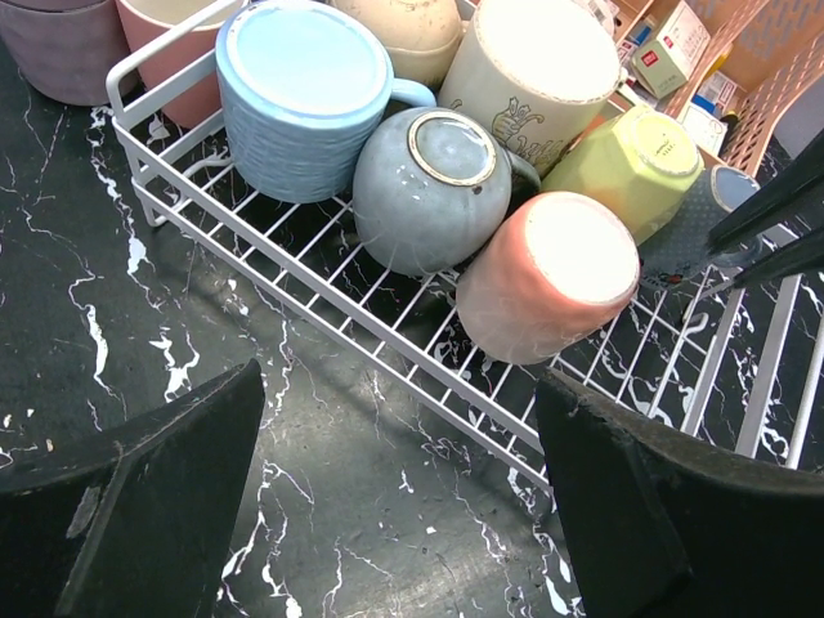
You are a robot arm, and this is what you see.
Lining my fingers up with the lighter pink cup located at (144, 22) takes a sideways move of 15.7 cm to the left.
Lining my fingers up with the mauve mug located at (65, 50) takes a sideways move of 22.5 cm to the left.
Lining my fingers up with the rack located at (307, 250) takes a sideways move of 7.3 cm to the left.
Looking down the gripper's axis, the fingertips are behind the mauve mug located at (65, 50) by 26.3 cm.
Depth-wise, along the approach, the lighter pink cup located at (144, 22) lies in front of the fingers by 24.7 cm.
